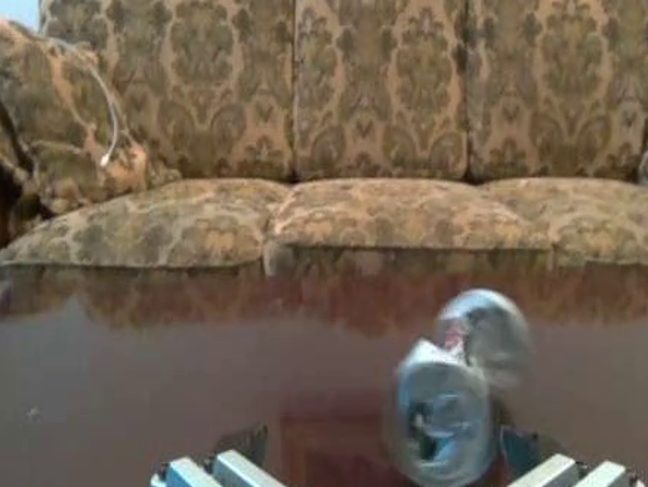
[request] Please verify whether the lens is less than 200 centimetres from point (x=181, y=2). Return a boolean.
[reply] true
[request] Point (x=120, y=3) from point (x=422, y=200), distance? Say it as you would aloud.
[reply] one hundred two centimetres
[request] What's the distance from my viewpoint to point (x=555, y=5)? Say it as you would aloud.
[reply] one hundred forty-one centimetres
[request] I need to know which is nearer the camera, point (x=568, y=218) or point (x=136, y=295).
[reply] point (x=136, y=295)
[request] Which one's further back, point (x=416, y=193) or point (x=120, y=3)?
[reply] point (x=120, y=3)
